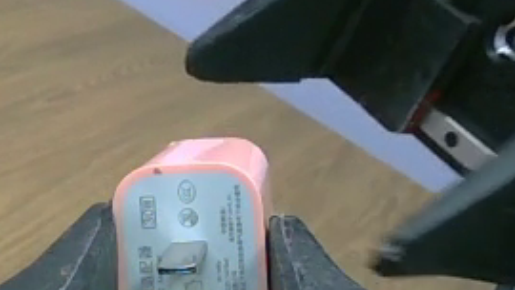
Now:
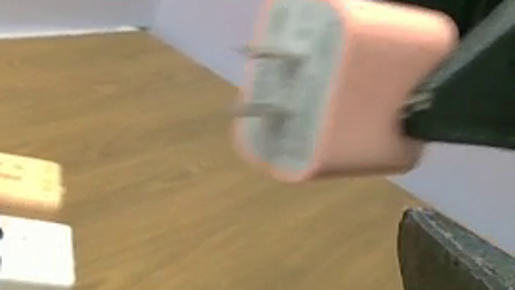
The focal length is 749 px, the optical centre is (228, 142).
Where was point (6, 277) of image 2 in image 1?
out of view
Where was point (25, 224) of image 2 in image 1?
out of view
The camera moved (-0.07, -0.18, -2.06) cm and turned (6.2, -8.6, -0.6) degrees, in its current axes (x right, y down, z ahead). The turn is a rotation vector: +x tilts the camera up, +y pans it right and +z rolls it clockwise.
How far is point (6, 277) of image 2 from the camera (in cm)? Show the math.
In image 1: out of view, so can't triangulate
Depth by eye ≈ 41.2 cm
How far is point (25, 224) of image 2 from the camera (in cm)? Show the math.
In image 1: out of view, so can't triangulate
Depth by eye ≈ 45.5 cm
